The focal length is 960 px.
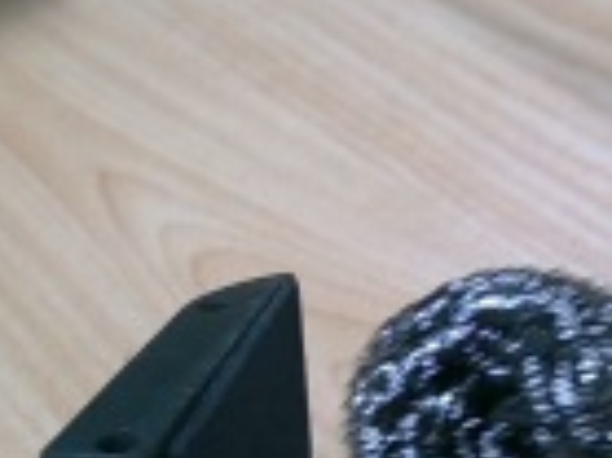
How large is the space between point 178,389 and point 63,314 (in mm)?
161

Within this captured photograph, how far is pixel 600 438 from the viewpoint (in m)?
0.122

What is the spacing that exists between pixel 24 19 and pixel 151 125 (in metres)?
0.084

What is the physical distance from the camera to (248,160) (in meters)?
0.253

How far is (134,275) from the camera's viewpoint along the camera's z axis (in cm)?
23.8

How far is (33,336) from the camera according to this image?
23.6 centimetres

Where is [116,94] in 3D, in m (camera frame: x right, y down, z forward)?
(-0.050, -0.037, 0.291)

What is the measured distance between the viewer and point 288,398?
10.0 cm

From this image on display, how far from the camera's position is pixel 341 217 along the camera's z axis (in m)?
0.229

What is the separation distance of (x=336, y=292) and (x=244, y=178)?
4.9 cm

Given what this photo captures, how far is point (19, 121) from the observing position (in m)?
0.296

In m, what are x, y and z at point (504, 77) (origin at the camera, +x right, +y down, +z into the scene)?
(0.051, -0.039, 0.245)

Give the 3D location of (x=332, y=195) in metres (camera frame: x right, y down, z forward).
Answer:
(0.007, -0.008, 0.235)

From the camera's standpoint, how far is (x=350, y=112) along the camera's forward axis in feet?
0.835

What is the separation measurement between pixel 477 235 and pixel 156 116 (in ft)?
0.351

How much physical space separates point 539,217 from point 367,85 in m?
0.071

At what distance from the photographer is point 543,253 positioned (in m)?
0.201
